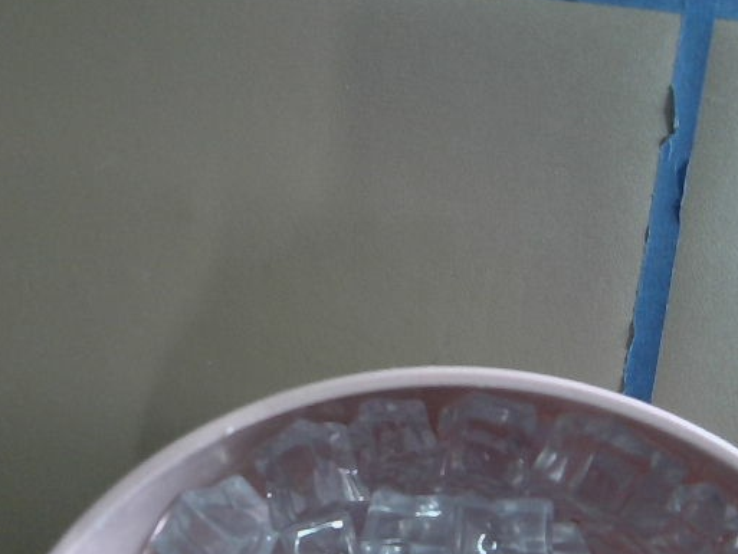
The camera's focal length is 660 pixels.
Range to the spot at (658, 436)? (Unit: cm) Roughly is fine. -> about 15cm
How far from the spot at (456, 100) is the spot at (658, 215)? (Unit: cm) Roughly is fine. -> about 8cm
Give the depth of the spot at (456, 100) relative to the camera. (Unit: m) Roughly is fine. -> about 0.22m
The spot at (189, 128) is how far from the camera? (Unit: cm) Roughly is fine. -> about 23cm
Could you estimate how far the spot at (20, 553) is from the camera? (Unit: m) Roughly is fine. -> about 0.23m
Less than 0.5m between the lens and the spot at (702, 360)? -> yes
